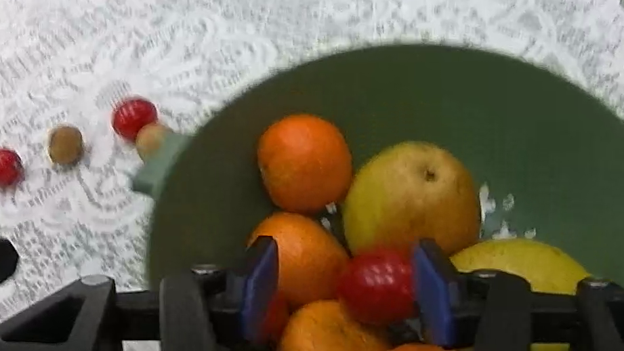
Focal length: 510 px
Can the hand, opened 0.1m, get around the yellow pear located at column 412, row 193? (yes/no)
Yes.
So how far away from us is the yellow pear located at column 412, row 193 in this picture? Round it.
The yellow pear located at column 412, row 193 appears at a camera distance of 0.20m.
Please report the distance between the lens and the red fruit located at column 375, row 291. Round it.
In camera coordinates, the red fruit located at column 375, row 291 has a depth of 0.18m.
